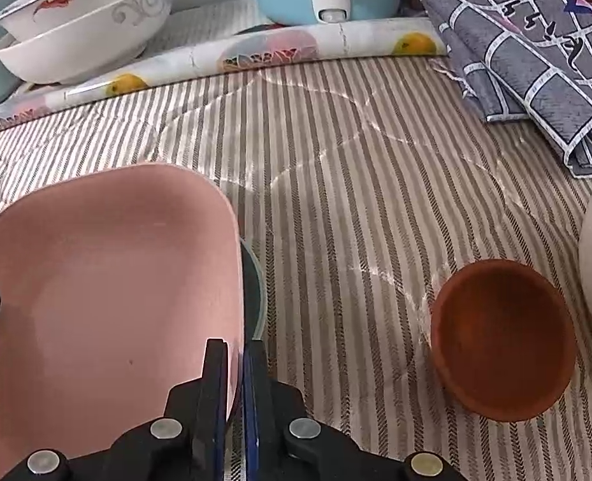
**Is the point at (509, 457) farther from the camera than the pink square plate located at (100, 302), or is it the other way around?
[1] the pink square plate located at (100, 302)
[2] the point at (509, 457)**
1

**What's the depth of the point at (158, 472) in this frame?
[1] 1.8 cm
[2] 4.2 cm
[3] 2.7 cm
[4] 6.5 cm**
4

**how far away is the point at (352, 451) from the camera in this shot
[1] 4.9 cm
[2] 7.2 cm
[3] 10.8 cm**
2

